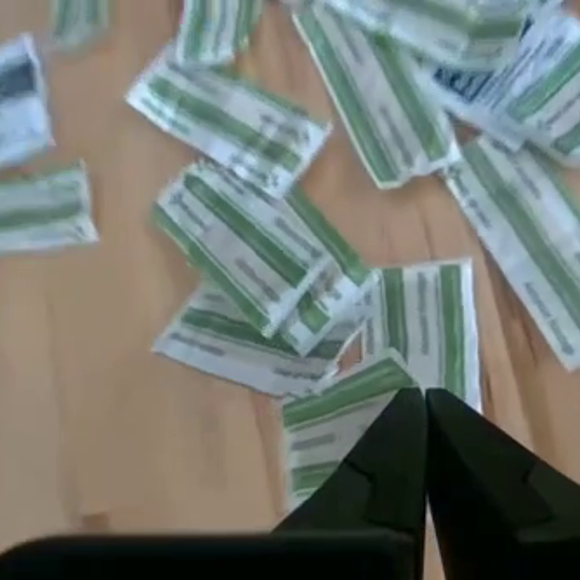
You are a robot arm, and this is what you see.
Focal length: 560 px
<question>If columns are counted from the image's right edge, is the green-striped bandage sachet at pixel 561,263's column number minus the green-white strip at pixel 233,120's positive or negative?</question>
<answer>Negative.</answer>
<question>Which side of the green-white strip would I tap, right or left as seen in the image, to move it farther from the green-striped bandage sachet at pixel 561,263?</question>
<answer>Right.</answer>
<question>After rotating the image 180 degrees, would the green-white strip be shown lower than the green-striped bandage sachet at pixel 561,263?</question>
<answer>Yes.</answer>
